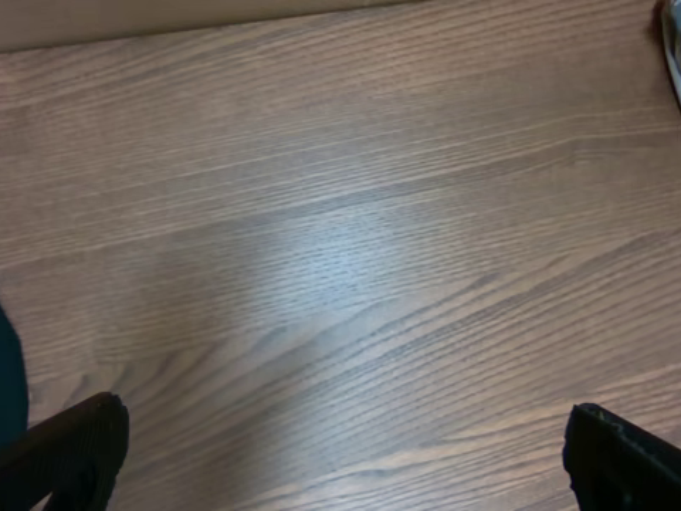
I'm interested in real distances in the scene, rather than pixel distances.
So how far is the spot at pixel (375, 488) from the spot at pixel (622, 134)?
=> Somewhere around 39.2 centimeters.
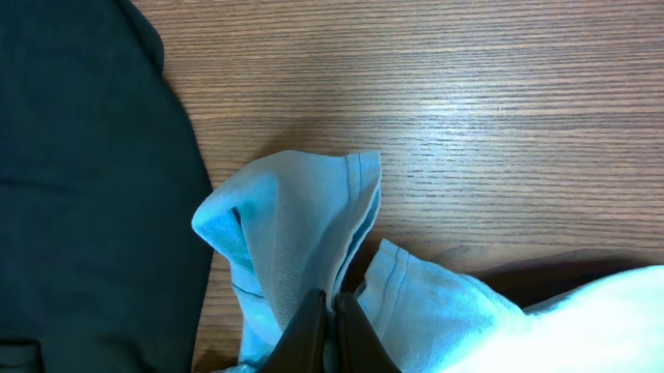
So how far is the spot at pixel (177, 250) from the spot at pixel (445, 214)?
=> Somewhere around 19.8 centimeters.
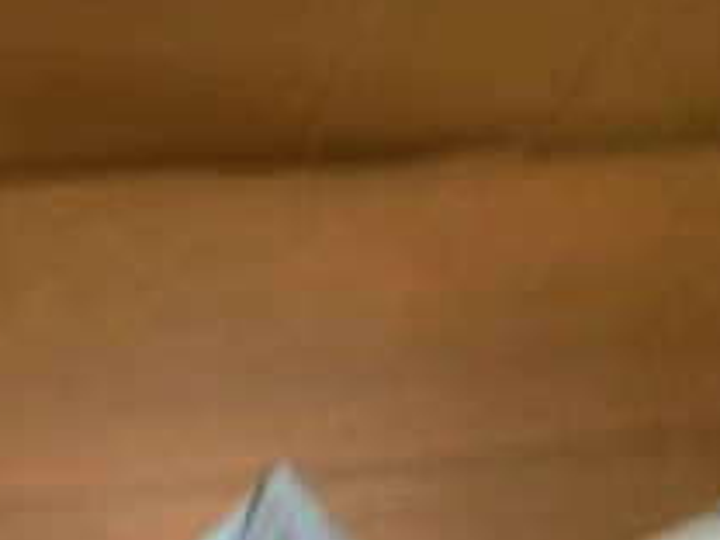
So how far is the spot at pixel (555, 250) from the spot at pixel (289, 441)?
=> Somewhere around 18.7 centimeters.
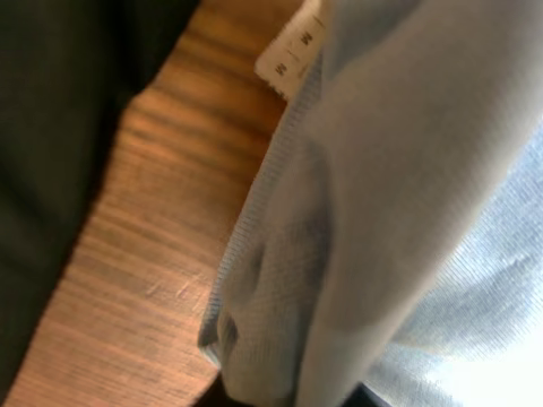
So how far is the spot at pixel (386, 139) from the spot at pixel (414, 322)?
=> Somewhere around 5.3 centimeters.
